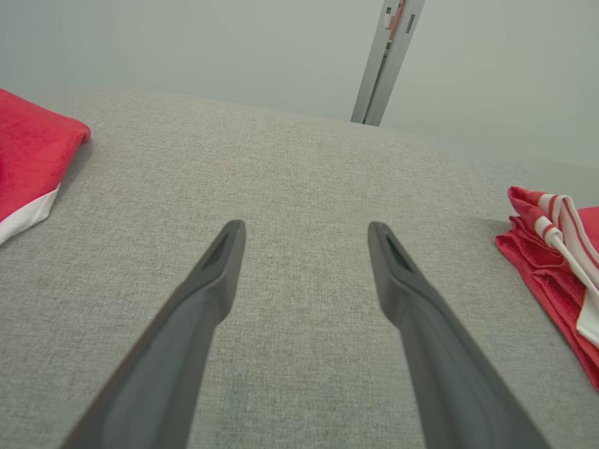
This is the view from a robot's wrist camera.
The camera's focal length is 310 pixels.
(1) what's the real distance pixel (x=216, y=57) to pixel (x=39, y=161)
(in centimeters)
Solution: 54.1 centimeters
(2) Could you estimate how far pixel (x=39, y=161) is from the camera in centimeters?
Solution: 21.6 centimeters
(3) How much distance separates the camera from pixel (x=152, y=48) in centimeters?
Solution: 63.8 centimeters
